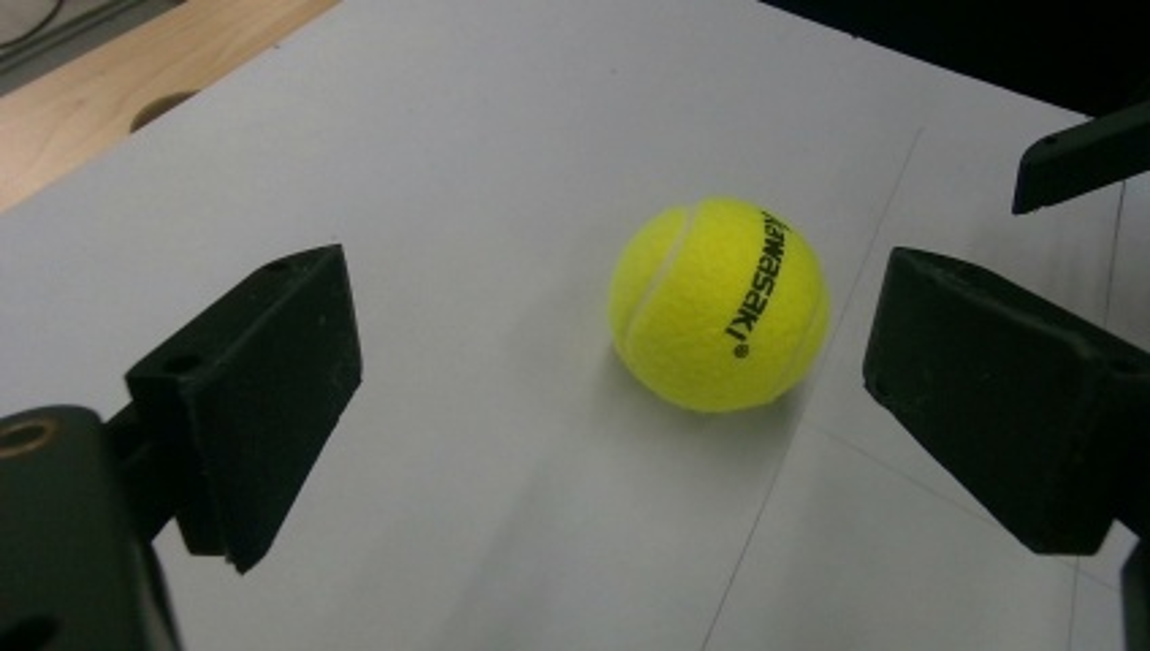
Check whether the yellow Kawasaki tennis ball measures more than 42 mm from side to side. yes
